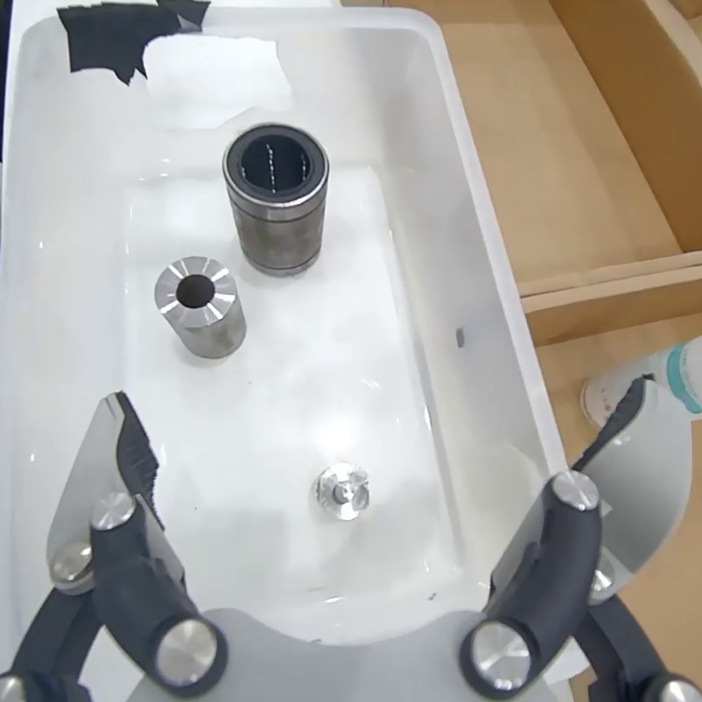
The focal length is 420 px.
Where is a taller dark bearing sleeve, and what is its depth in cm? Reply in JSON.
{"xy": [277, 201], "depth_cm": 19.5}
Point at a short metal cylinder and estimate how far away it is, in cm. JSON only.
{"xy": [200, 305], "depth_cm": 21.0}
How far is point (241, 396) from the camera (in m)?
0.237
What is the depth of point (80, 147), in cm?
22.6
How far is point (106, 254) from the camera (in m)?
0.244
